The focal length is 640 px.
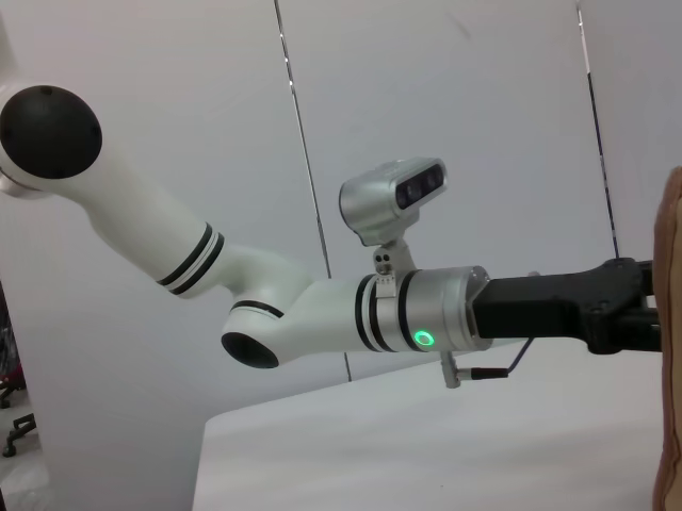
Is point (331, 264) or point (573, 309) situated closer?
point (573, 309)

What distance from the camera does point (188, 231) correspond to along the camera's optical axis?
1.683 feet

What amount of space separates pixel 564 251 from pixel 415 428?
386mm

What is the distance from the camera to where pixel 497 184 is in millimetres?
874

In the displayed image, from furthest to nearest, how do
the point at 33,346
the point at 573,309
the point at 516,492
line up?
the point at 33,346
the point at 516,492
the point at 573,309

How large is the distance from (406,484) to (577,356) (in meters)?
0.349

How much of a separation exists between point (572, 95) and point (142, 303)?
63.1 centimetres

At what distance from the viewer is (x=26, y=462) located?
2.503m

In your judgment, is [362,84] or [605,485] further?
[362,84]

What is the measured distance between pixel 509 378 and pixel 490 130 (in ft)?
1.096

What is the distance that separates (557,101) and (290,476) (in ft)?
1.985

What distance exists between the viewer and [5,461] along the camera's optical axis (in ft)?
8.366

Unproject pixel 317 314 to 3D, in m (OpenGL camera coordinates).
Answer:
(-0.025, -0.046, -0.512)

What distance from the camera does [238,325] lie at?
52.9 centimetres

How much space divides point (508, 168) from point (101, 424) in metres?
0.623

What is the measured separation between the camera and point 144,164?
0.800m

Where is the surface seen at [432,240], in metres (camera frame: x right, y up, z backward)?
(0.112, 0.023, -0.864)

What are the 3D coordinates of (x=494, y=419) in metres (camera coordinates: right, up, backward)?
(0.141, -0.157, -0.624)

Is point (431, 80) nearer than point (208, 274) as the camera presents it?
No

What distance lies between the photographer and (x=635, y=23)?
2.570 feet

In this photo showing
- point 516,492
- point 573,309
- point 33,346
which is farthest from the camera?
point 33,346

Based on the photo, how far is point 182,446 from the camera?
32.71 inches

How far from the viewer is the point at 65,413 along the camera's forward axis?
2.652 feet
